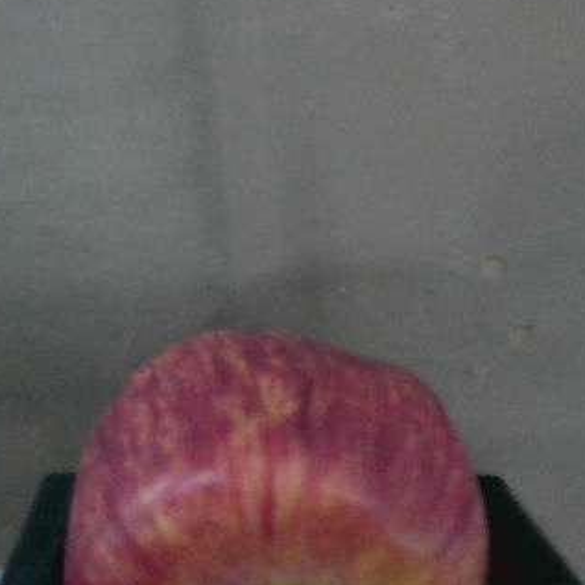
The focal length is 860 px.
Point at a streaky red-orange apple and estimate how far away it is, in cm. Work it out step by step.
Pixel: (279, 519)
Endpoints: (72, 506), (482, 506)
Apparent span = 482 − 72 = 410 px
Real span ≈ 5.6 cm
Distance = focal length × real span / apparent span = 860 × 5.6 / 410 = 11.7 cm
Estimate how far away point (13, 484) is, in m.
0.175
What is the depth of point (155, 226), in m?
0.163
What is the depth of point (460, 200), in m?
0.157
